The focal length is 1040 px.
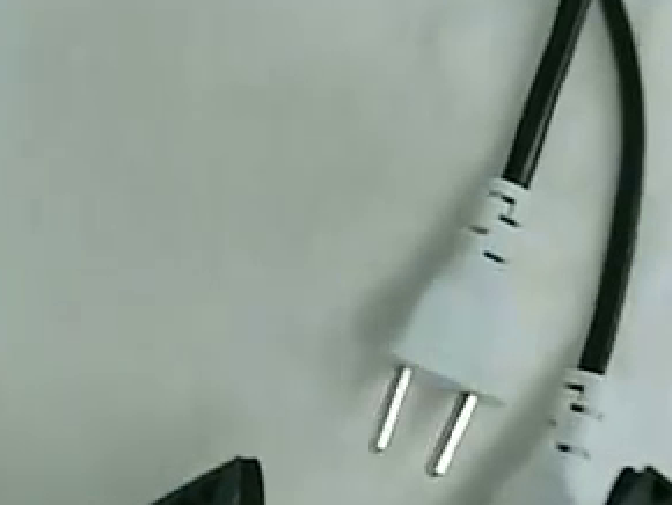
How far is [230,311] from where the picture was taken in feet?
0.61

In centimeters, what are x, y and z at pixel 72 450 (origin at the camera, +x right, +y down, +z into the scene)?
(-4.8, 3.6, 18.7)

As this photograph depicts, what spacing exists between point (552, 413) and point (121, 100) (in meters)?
0.10

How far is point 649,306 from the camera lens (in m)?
0.18

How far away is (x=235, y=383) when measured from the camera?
0.19 meters

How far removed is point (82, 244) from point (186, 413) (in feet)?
0.12

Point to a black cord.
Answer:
[629, 100]

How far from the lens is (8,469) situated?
187 mm

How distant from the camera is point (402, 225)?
0.19 meters

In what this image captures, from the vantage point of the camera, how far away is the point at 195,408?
0.19 metres

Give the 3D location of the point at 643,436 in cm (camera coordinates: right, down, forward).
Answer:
(5.4, 3.2, 18.1)

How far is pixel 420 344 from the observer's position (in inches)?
7.28

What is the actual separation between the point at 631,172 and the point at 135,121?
3.49 inches

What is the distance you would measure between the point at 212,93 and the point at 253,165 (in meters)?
0.01

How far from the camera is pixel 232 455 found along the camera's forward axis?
18.5 cm
